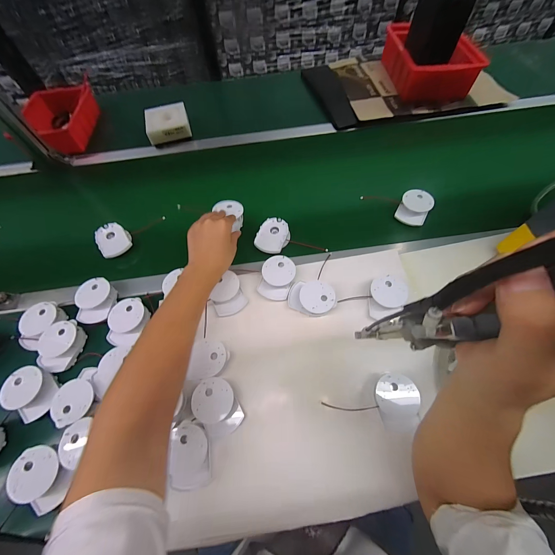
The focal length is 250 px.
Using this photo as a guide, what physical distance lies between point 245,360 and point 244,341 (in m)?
0.03

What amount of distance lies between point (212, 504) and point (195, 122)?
6.563ft

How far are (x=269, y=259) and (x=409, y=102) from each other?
665mm

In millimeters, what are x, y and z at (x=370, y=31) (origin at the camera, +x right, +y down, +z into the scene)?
(622, -1648, 1699)

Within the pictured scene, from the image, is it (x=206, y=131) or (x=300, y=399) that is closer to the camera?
(x=300, y=399)

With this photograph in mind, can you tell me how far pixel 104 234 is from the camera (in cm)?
55.6

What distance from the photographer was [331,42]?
5.660 feet

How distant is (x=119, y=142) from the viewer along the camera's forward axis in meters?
1.85

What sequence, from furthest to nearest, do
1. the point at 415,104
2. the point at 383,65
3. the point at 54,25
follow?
the point at 54,25
the point at 383,65
the point at 415,104

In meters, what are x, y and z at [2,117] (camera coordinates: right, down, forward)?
(-0.649, -0.376, 0.597)

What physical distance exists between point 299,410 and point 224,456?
13.0 centimetres

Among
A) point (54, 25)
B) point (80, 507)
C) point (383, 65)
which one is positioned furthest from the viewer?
point (54, 25)

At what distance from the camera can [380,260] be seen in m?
0.50

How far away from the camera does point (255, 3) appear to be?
4.963 ft

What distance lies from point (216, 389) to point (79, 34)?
86.51 inches

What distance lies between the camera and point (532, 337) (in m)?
0.12

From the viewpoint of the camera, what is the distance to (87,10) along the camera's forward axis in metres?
1.41

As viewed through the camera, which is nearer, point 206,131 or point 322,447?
point 322,447

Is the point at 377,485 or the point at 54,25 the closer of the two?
the point at 377,485

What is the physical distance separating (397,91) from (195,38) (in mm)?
1578

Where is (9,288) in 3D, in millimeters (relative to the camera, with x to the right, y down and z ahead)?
(-594, 25, 561)

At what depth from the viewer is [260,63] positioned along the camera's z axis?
69.32 inches

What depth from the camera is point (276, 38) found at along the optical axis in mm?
1657
